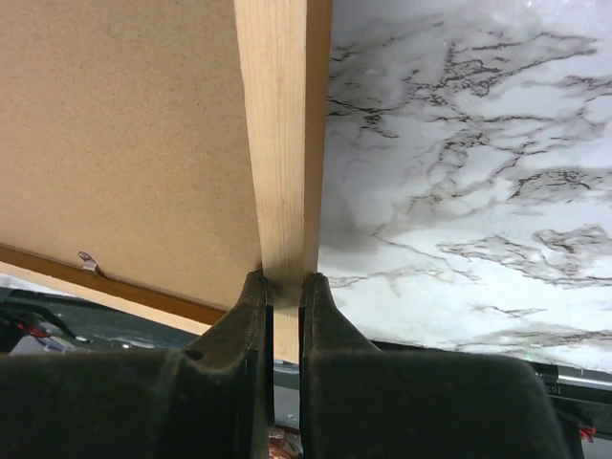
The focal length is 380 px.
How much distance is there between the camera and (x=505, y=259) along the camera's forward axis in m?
0.18

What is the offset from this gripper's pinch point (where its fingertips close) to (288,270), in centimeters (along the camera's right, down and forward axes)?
(-0.1, -0.7, -2.7)

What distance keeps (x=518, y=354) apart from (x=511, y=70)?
7.80 inches

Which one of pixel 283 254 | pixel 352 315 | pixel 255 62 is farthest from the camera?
pixel 352 315

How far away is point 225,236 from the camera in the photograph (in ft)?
0.48

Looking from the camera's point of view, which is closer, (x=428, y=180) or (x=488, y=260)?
(x=428, y=180)

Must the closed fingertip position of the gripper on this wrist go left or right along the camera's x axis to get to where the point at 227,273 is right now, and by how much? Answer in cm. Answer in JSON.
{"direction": "left", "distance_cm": 2.9}

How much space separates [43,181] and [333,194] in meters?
0.13

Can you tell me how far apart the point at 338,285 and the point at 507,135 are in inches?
5.26

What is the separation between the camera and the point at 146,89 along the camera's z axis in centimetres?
12.0

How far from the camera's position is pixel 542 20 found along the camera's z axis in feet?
0.34

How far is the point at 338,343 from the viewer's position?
79 mm

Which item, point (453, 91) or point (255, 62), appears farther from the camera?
point (453, 91)

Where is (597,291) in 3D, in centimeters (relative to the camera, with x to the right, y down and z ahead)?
(13.9, 2.9, 17.9)

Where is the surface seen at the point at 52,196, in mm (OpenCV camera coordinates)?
(-120, -16, 174)

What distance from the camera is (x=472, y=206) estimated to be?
15.8cm

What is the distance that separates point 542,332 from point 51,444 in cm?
24.8

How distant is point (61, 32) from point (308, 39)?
9.2 cm

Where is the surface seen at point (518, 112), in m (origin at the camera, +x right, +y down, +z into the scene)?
(0.070, -0.039, 0.123)

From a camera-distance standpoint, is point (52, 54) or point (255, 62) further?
point (52, 54)

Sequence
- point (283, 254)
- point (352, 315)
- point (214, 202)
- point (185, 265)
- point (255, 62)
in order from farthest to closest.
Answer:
point (352, 315) → point (185, 265) → point (214, 202) → point (283, 254) → point (255, 62)

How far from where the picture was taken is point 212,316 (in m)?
0.18

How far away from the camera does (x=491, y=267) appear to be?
18.5cm

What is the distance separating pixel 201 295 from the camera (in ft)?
0.58

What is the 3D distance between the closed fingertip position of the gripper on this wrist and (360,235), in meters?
0.06

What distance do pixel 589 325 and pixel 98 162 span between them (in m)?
0.25

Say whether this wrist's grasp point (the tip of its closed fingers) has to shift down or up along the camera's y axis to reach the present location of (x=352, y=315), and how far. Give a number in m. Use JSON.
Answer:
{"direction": "down", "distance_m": 0.038}
